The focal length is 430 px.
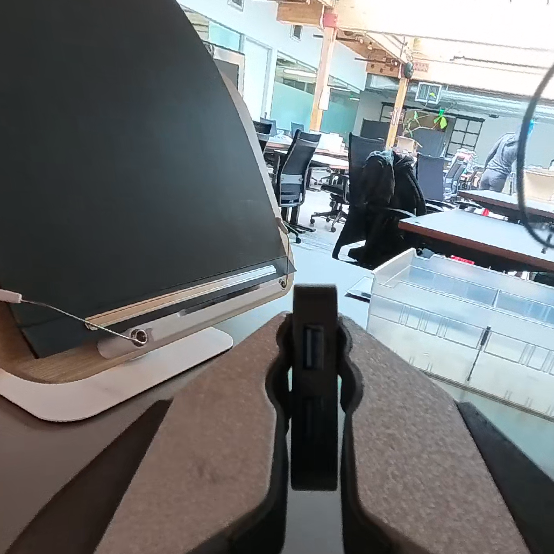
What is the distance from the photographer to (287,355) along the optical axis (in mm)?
125

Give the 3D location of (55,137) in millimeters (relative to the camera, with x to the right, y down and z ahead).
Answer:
(-134, -79, 304)

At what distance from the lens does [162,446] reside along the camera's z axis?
0.08 m

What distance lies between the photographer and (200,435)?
8.3cm

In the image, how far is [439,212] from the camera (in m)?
2.41

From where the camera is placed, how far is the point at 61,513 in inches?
2.67

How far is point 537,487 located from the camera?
66 millimetres

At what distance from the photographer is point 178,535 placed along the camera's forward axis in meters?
0.06

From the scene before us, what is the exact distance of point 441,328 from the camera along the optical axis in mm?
475

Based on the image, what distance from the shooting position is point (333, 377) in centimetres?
11.7
